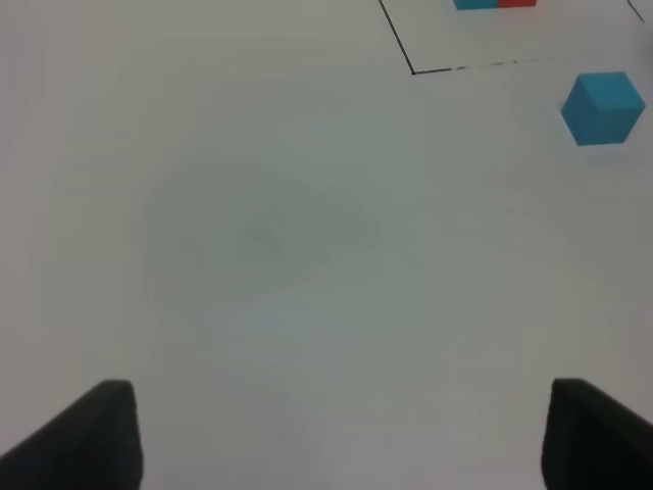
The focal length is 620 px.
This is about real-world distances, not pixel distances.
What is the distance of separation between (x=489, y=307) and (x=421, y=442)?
0.340 feet

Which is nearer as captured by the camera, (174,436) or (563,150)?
(174,436)

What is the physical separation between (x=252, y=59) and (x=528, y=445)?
0.37 m

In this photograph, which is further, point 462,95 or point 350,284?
point 462,95

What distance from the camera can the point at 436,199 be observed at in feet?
1.49

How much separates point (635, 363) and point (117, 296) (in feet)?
1.05

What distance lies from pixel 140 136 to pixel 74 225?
9.2 centimetres

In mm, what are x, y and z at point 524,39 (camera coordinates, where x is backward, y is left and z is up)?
(-584, -180, 196)

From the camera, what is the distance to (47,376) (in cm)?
34.8

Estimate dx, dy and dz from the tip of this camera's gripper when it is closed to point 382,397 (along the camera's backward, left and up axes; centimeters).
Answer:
(-23.4, -2.5, -5.6)

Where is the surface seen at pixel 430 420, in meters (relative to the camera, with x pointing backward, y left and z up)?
(-0.352, -0.055, -0.097)

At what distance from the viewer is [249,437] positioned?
0.34 meters

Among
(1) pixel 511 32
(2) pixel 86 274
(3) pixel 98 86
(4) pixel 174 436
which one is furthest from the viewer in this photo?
(1) pixel 511 32

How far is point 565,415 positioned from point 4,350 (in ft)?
1.10

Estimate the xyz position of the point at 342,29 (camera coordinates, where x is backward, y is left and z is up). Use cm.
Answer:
(-56.9, -0.9, 20.1)

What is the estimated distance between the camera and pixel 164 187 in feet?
1.44

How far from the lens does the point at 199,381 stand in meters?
0.35

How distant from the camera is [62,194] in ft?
1.40

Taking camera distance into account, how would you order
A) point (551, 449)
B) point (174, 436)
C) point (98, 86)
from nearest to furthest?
point (551, 449) < point (174, 436) < point (98, 86)

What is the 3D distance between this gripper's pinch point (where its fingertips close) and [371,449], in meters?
0.23

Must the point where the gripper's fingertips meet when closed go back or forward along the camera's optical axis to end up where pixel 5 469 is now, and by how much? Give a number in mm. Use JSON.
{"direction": "back", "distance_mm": 36}

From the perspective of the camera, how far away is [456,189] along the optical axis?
1.517 feet

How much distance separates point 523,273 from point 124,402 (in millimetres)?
351

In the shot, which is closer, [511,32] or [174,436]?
[174,436]

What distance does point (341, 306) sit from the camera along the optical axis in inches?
15.43

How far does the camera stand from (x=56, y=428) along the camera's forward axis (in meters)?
0.10

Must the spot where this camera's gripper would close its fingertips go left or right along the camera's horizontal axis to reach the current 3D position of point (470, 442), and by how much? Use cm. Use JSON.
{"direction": "right", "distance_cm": 7.4}
